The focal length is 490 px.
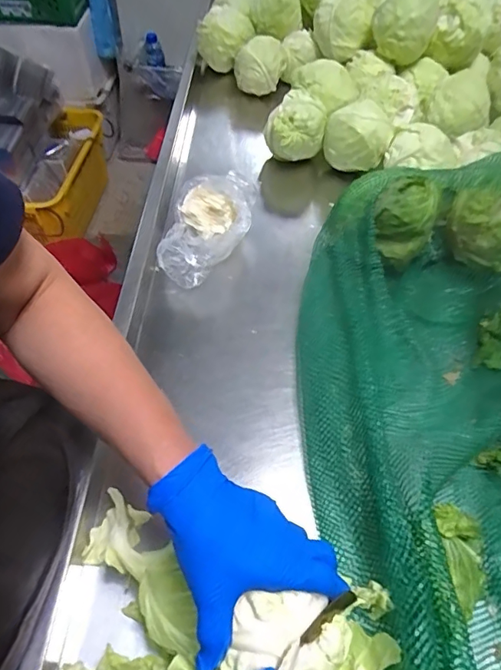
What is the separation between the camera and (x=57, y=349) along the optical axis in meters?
0.36

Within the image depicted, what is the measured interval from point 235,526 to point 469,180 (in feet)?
1.87

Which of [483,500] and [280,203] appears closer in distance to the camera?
[483,500]

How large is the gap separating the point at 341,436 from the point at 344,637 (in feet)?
0.63

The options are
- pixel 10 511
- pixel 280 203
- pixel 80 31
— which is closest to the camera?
pixel 10 511

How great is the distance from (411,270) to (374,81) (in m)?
0.36

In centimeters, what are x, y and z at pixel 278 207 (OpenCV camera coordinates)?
(5.0, -22.6, 86.2)

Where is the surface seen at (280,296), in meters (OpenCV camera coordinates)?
(0.043, -0.054, 0.695)

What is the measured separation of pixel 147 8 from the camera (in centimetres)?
159.2

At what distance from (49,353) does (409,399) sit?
41.5cm

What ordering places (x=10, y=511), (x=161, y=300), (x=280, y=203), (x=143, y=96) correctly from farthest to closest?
(x=143, y=96), (x=280, y=203), (x=161, y=300), (x=10, y=511)

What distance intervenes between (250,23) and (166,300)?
62.8cm

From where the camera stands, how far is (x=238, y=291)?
714 mm

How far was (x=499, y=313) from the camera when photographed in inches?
27.46

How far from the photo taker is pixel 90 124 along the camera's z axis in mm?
1804

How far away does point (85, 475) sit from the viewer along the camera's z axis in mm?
489

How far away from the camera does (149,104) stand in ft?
6.08

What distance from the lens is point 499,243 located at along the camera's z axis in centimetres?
69.3

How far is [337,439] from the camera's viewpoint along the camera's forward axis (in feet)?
1.68

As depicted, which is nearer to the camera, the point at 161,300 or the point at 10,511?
the point at 10,511

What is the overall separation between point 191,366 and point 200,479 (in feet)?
0.86

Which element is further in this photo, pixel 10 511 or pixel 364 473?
pixel 364 473

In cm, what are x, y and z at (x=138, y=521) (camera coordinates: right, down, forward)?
(-11.3, 18.7, 49.0)
